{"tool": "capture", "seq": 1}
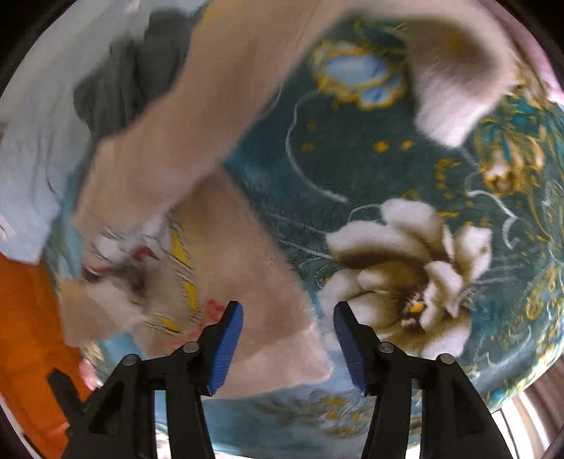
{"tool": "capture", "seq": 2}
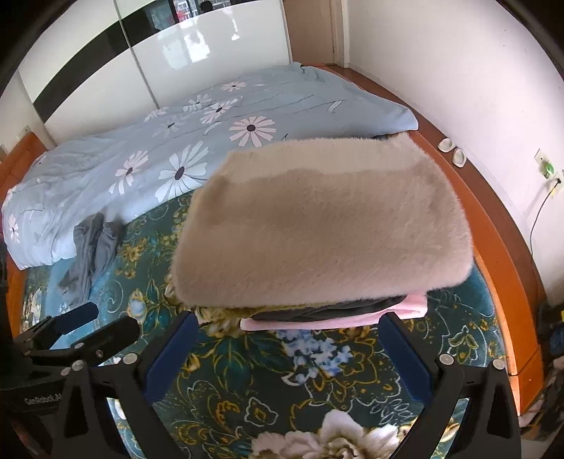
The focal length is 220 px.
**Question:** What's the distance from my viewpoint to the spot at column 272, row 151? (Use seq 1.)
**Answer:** ~17.2 centimetres

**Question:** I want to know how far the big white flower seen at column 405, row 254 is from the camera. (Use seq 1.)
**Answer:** ~15.4 centimetres

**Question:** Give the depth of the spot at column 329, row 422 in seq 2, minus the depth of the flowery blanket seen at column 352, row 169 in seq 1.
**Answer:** 7.8 centimetres

